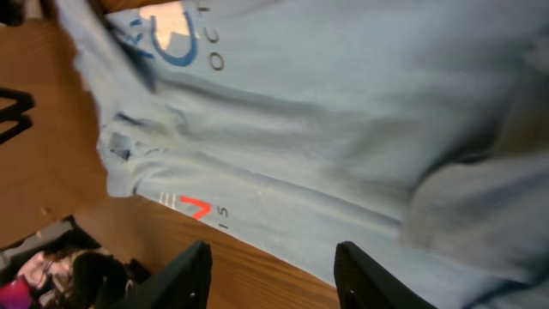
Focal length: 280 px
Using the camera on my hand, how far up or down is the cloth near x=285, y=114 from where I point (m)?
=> 0.017 meters up
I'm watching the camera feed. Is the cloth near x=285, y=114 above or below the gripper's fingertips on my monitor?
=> above
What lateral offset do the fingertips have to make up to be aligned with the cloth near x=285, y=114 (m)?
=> 0.008 meters right
